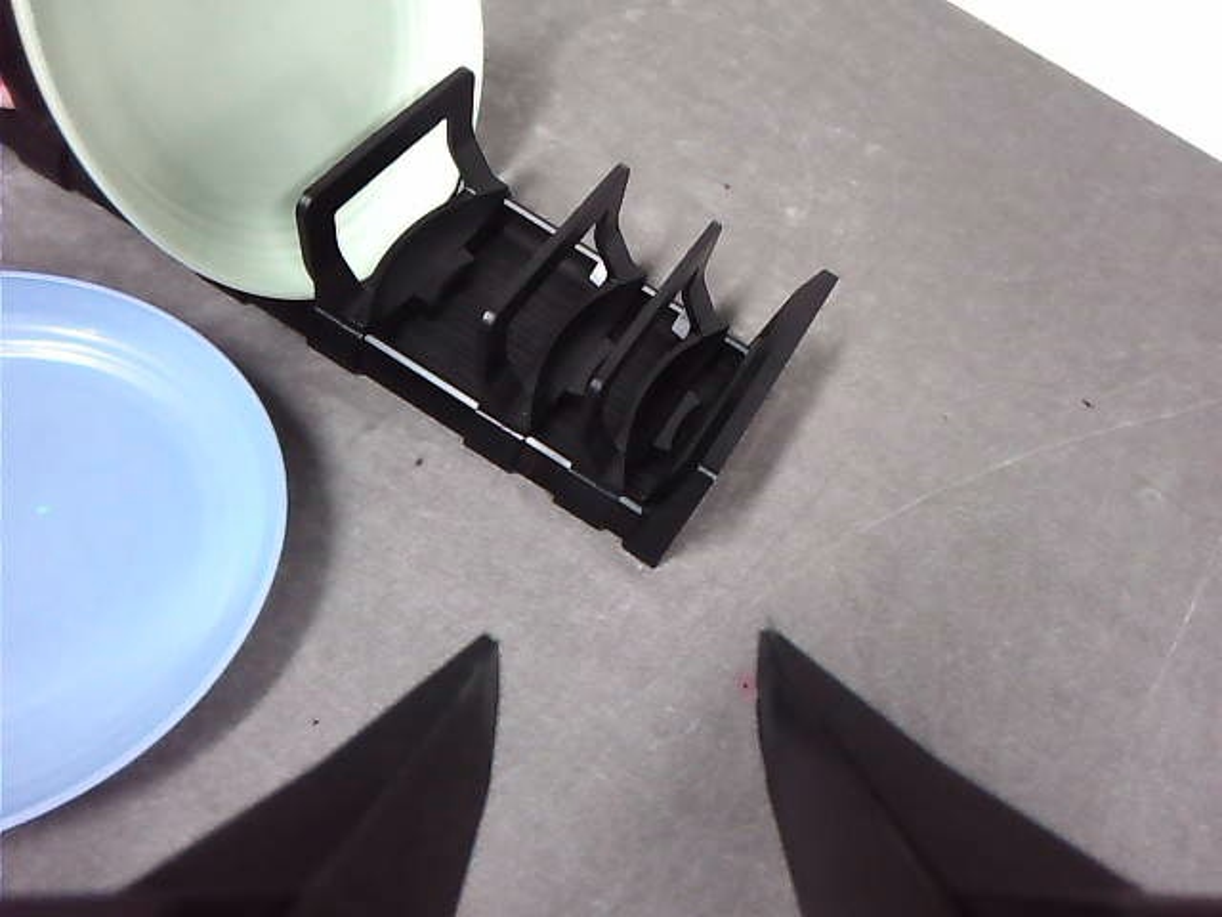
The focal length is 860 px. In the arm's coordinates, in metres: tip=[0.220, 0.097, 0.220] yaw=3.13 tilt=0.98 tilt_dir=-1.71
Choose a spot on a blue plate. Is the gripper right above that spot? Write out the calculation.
Blue plate: pixel (115, 556)
Spot straight below the gripper: (507, 876)
Error right in the picture ~ -0.143 m
Error up in the picture ~ 0.091 m
Picture right, in the arm's axes = (cos(yaw), sin(yaw)) = (cos(3.13), sin(3.13)) = (-1.000, 0.012)
Picture up, in the arm's axes = (-sin(yaw), cos(yaw)) = (-0.012, -1.000)
Move = error right * picture right + error up * picture up = -0.143 * (-1.000, 0.012) + 0.091 * (-0.012, -1.000) = (0.142, -0.093) m
New position = tip + move = (0.220, 0.097) + (0.142, -0.093) = (0.362, 0.004) m
Length of the move = sqrt(0.142**2 + (-0.093)**2) = 0.170 m
Lined up (within 0.02 m)? 0.170 >= 0.02, so no
